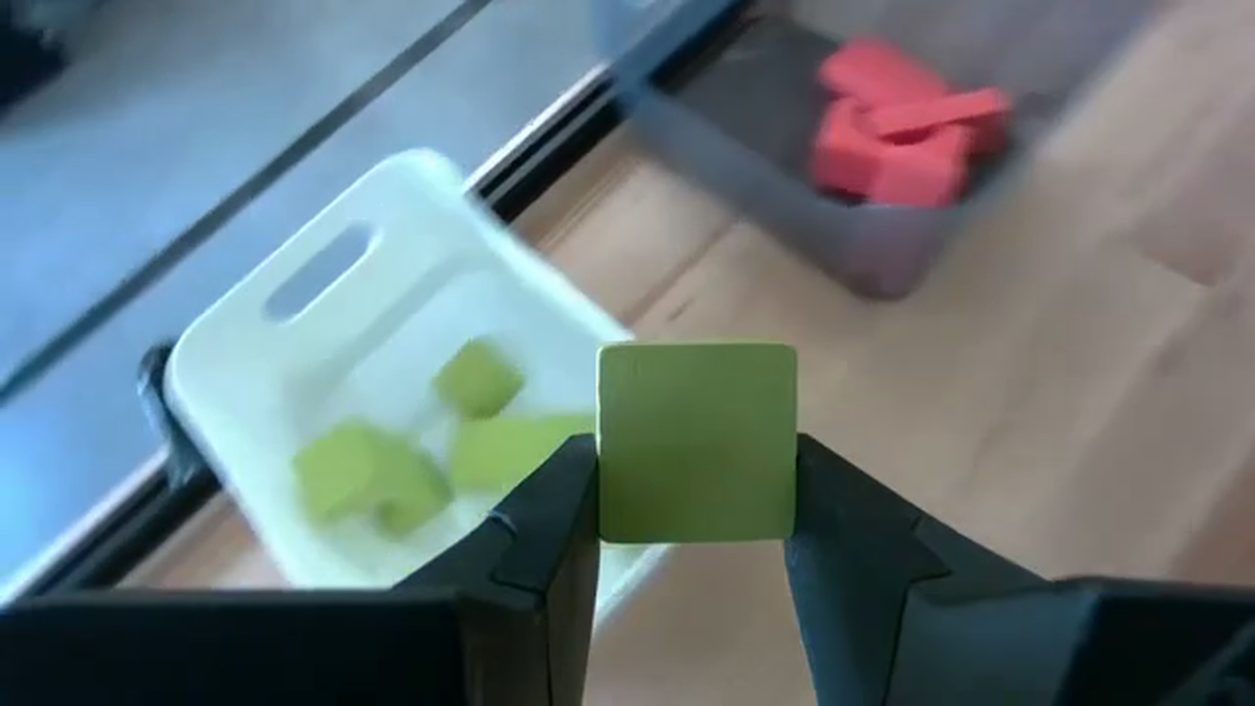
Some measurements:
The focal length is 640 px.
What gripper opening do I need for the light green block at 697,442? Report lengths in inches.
Maybe 1.2 in.
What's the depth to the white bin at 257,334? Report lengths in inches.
Roughly 10.6 in from the viewpoint.
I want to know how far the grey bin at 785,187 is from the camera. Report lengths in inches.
Close to 10.3 in.
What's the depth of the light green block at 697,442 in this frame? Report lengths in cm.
Roughly 9.4 cm.
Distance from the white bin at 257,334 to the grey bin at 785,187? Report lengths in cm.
Straight line: 23.1 cm.
